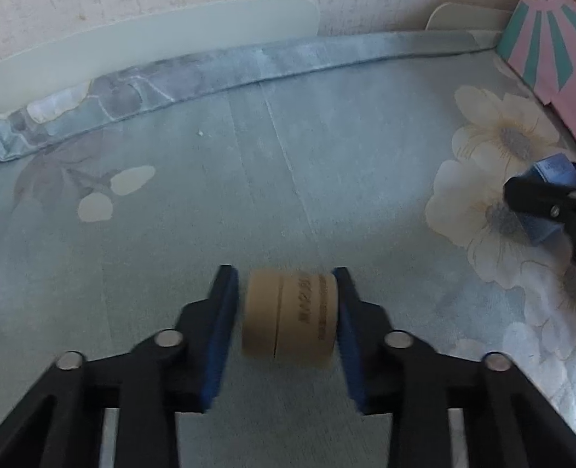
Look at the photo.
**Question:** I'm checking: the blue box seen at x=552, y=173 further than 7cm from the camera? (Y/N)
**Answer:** Y.

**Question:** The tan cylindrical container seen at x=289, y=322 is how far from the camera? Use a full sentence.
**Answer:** The distance between the lens and the tan cylindrical container seen at x=289, y=322 is 10.0cm.

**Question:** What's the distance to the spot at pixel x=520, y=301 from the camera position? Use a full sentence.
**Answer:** Measured from the camera, the spot at pixel x=520, y=301 is 12.6cm away.

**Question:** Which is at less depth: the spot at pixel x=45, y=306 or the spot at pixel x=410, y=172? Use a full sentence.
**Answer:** Between the spot at pixel x=45, y=306 and the spot at pixel x=410, y=172, the one closer to the camera is the spot at pixel x=45, y=306.

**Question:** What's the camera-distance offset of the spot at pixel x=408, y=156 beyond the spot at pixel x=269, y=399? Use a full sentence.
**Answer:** The extra depth of the spot at pixel x=408, y=156 over the spot at pixel x=269, y=399 is 5.4cm.

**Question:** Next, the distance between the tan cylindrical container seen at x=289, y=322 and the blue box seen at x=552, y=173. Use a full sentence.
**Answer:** The direct distance between the tan cylindrical container seen at x=289, y=322 and the blue box seen at x=552, y=173 works out to 14.6cm.

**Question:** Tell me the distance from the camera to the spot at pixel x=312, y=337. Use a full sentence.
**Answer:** The spot at pixel x=312, y=337 is at a depth of 10.0cm.

